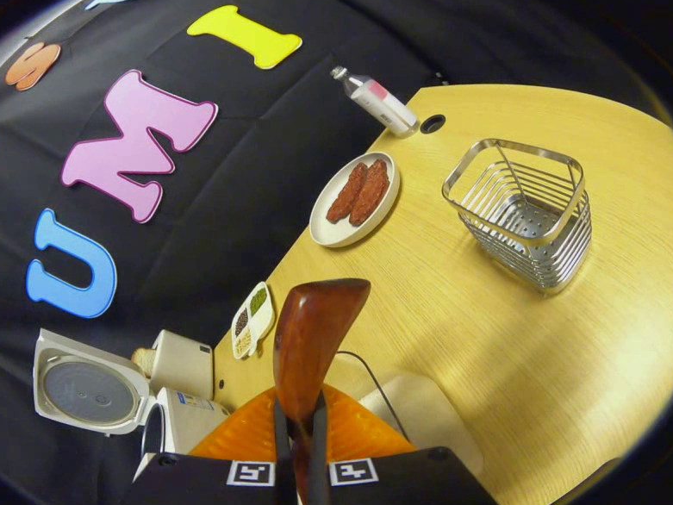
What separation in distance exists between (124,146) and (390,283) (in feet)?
2.142

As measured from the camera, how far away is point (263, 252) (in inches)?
27.89

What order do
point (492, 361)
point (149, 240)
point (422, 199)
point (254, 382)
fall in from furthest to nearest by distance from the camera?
point (149, 240), point (254, 382), point (422, 199), point (492, 361)

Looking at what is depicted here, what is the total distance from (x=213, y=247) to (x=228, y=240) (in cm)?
4.6

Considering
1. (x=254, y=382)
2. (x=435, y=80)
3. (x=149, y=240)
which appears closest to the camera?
(x=254, y=382)

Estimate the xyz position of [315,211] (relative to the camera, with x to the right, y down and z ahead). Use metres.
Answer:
(-0.040, -0.093, 0.544)

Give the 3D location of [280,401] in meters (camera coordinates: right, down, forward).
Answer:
(-0.022, 0.073, 0.101)

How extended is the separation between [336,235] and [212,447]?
424 millimetres

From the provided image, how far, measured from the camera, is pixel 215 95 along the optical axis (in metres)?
0.501

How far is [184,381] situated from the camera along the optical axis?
481mm

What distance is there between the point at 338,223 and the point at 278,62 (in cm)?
49.4

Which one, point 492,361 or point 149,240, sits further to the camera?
point 149,240

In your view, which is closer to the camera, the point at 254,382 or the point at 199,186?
the point at 254,382

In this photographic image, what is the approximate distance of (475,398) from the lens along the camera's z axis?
0.184 meters

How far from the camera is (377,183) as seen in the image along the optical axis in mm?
450

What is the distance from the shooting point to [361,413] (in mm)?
103

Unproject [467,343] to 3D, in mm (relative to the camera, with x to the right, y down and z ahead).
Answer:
(124, 92, 223)

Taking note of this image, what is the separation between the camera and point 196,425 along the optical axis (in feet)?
0.980

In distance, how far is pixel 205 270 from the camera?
0.665 m

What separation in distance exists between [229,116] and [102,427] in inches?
32.70

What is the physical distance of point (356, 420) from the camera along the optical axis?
0.096 meters

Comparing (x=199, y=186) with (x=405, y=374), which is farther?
(x=199, y=186)

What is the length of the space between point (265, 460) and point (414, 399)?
190 millimetres
